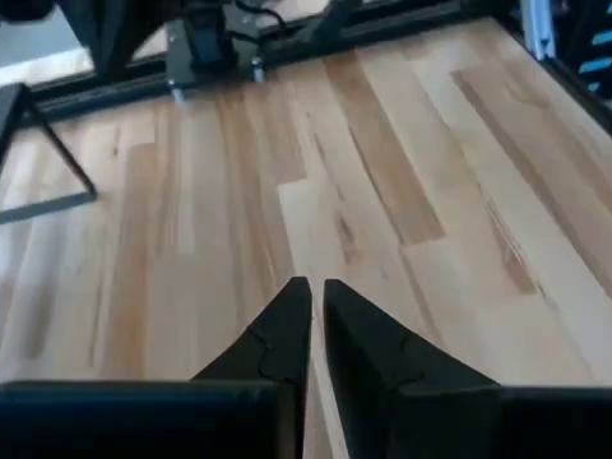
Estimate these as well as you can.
Q: Find the depth of pixel (566,198). Use centimetres.
A: 37 centimetres or so.
Q: What's the camera depth reading for pixel (333,170)? Use centimetres.
A: It's about 42 centimetres away.
Q: How much distance separates the camera from pixel (188,328)? Use centimetres.
A: Roughly 33 centimetres from the viewpoint.
